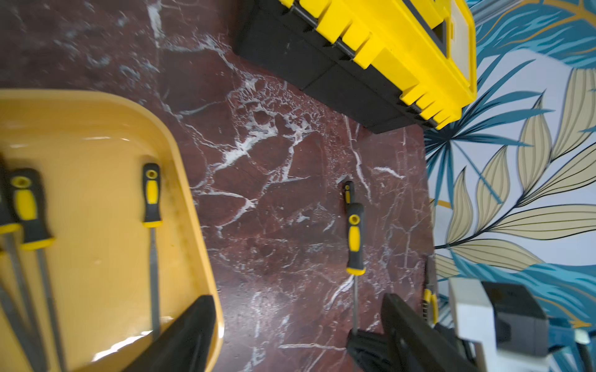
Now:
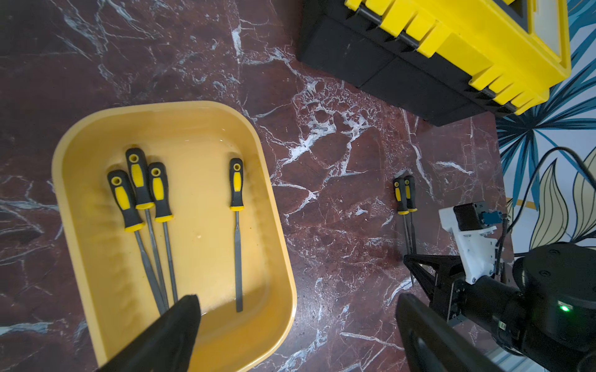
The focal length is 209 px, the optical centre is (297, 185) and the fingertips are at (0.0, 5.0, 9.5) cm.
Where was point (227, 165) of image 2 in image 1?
[139, 172]
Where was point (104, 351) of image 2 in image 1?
out of view
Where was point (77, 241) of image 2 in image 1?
out of view
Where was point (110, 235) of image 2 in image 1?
out of view
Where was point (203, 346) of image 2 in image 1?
out of view
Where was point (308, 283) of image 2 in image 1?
[244, 300]
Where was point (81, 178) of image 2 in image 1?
out of view
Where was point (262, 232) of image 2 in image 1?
[186, 249]
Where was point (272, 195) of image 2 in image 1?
[191, 207]
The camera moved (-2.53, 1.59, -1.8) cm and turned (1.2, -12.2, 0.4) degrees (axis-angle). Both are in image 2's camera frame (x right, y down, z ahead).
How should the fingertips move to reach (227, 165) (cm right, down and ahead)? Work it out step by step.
Same point in image 1: (139, 172)
Lens distortion: small
Without the rotation = (139, 172) rotated by (-1.2, 12.2, -0.4) degrees = (200, 179)
Shift in x = 200 - 227 = -27 px
Pixels from centre = 200 - 297 = -97 px
Depth = (focal length × move right - pixels from centre × move ahead) / shift = (209 × (-2.53) - (-97) × (-1.8)) / (-27) = (-528.77 - 174.6) / (-27) = -703.37 / (-27) = 26.1 cm
Right of the camera ≈ -8.8 cm
Down from the camera ≈ -2.3 cm
Offset = (right, down, depth) - fingertips = (-8.8, -2.3, 26.1) - (0.0, 5.0, 9.5) = (-8.8, -7.3, 16.6) cm
Between the fingers? no
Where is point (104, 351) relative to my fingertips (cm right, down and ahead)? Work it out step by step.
Same point in image 1: out of view, so can't triangulate
Depth by eye ≈ 15.7 cm
Right of the camera ≈ -14.6 cm
Down from the camera ≈ 11.8 cm
Offset = (right, down, depth) - fingertips = (-14.6, 11.8, 15.7) - (0.0, 5.0, 9.5) = (-14.6, 6.8, 6.2) cm
Between the fingers? no
